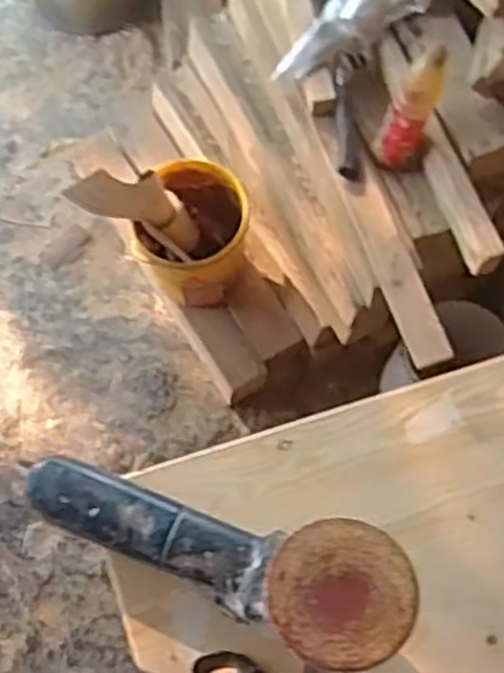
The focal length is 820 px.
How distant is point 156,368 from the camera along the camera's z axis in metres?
1.512

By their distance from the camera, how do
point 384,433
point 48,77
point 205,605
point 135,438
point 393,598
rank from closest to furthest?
point 393,598, point 205,605, point 384,433, point 135,438, point 48,77

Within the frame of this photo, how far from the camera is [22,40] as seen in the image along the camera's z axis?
1.824m

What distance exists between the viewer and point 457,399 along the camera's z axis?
2.292 ft

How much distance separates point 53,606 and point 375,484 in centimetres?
84.6

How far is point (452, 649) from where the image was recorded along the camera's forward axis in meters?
0.625

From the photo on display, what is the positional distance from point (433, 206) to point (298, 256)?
25.5 centimetres

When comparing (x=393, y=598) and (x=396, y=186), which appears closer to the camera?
(x=393, y=598)

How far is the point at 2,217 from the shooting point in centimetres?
163.5

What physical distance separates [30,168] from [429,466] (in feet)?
4.054

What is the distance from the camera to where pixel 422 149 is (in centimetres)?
122.2

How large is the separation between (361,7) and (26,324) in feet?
2.576

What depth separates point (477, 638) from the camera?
62.8cm

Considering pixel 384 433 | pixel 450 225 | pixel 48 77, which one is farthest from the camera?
pixel 48 77

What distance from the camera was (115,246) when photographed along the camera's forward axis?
1.611 m

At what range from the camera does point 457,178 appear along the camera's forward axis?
46.53 inches

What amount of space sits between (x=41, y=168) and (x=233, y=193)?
47.7 centimetres

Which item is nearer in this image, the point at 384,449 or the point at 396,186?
the point at 384,449

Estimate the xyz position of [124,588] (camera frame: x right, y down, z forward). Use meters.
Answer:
(-0.100, 0.198, 0.624)

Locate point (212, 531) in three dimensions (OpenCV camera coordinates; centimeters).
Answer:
(-2.9, 14.1, 58.2)

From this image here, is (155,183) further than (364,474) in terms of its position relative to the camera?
Yes

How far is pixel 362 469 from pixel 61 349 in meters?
0.949

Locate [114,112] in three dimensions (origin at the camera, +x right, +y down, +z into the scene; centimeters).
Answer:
(-29.3, -46.9, 179.0)
